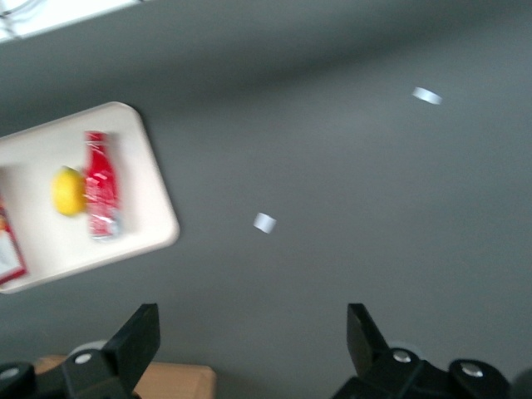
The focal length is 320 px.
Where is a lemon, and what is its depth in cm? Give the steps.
Position in the image: (69, 182)
Opposite edges: (67, 167), (69, 215)
Size in pixels = √((69 - 67)² + (215 - 167)²) = 48 px
Physical size ≈ 8.3 cm
Depth = focal length · physical size / size in pixels = 320 · 8.3 / 48 = 55.3 cm
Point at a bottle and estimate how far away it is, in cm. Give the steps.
Position in the image: (100, 174)
Opposite edges: (97, 131), (105, 239)
Size in pixels = √((105 - 97)² + (239 - 131)²) = 108 px
Physical size ≈ 19.1 cm
Depth = focal length · physical size / size in pixels = 320 · 19.1 / 108 = 56.6 cm
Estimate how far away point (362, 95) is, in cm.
56.6
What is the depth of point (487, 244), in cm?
60.8
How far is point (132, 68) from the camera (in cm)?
54.9
